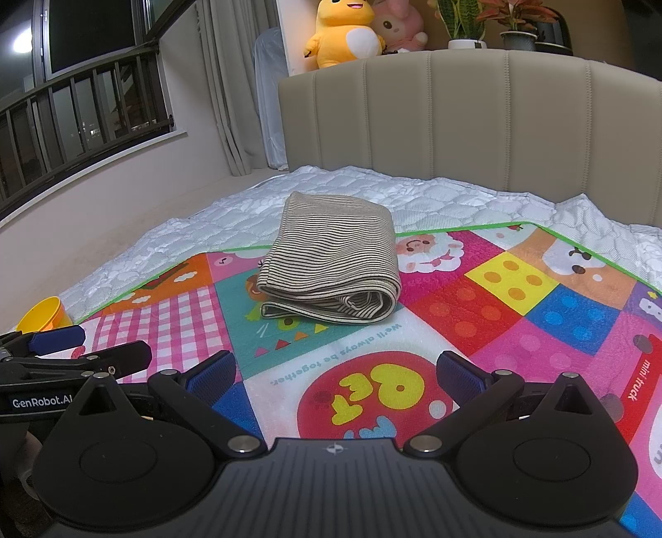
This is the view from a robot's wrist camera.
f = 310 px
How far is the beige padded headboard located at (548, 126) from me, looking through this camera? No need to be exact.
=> The depth is 46cm.
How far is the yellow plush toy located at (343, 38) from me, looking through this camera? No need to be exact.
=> The depth is 79cm.
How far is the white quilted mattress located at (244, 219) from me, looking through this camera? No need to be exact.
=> The depth is 66cm.
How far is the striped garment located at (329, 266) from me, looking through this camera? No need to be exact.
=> The depth is 34cm.
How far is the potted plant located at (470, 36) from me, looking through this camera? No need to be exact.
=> The depth is 67cm.
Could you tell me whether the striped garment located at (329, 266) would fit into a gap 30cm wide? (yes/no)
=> Yes
